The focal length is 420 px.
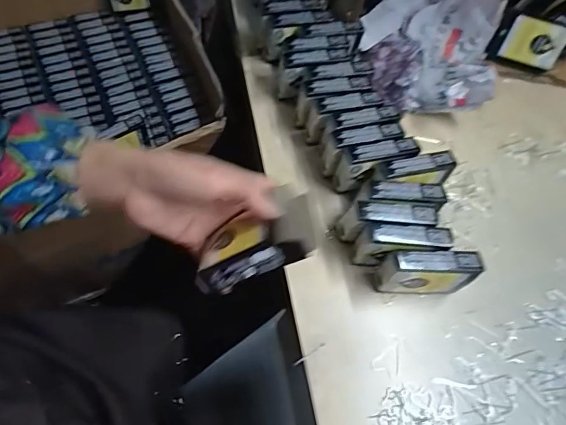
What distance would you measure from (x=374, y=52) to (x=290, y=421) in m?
0.423

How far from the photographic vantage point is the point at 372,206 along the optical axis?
0.381 meters

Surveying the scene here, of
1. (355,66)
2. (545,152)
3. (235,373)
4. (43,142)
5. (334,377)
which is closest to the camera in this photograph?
(43,142)

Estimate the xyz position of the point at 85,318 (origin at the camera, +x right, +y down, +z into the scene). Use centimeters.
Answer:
(-25.3, 13.5, 50.5)

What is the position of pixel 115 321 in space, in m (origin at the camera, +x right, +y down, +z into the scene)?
(-0.221, 0.143, 0.525)

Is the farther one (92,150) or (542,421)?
(542,421)

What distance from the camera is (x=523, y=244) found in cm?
45.4

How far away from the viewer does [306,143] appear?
0.469 meters

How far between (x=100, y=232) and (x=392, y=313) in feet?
1.394

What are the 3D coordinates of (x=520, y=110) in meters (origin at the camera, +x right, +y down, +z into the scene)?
(0.280, -0.122, 0.534)

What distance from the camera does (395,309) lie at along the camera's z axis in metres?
0.401

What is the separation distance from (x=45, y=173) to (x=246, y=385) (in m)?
0.269

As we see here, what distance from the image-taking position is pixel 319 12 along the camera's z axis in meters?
0.491

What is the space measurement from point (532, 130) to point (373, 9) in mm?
237

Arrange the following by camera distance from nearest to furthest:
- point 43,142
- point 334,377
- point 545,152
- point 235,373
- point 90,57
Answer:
point 43,142, point 334,377, point 235,373, point 545,152, point 90,57

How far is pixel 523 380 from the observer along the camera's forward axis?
0.390 meters

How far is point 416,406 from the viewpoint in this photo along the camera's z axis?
363 millimetres

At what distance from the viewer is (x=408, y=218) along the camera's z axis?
0.381 metres

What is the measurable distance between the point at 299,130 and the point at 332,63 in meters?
0.078

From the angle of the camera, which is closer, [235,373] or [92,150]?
[92,150]

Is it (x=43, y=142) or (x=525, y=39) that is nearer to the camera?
(x=43, y=142)

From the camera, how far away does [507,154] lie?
506mm

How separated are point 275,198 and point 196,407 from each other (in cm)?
24.1
